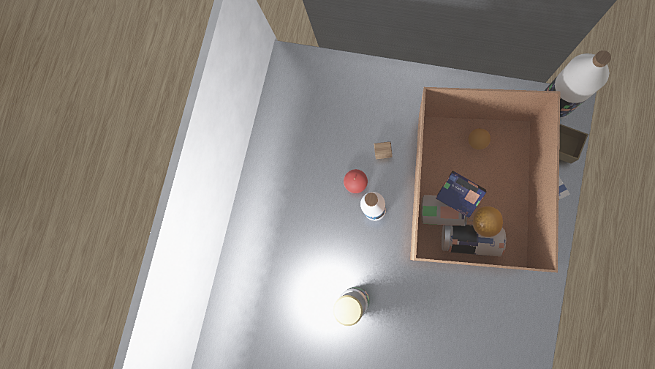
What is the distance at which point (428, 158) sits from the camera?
1281 millimetres

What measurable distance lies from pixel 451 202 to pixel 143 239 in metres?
1.696

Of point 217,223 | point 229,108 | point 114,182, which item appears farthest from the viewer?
point 114,182

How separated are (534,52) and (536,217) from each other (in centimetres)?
77.0

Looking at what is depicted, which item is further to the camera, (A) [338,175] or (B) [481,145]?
(A) [338,175]

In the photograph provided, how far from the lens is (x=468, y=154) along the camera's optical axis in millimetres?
1268

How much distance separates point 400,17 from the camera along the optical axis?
161.9 cm

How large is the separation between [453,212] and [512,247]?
207 millimetres

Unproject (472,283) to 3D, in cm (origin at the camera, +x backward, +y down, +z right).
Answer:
(-121.7, 25.8, 37.8)

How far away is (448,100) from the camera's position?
3.789ft

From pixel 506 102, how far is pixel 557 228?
0.326 m

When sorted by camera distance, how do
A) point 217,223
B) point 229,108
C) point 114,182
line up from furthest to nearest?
point 114,182, point 217,223, point 229,108

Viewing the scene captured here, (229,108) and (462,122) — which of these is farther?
(462,122)

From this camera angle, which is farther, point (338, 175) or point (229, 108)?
point (338, 175)

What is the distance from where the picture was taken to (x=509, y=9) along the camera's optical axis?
4.688 feet

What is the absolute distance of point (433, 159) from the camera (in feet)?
4.194

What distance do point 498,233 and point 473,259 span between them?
0.438 feet

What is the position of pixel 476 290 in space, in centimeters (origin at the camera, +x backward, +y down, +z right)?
(-121.3, 27.4, 38.6)

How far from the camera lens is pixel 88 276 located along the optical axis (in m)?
2.302

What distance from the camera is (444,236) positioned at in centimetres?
118.0

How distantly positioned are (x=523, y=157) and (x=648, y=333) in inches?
49.23

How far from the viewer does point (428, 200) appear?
1171 mm

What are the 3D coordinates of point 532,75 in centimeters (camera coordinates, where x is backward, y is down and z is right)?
(-183.0, -42.5, 80.3)
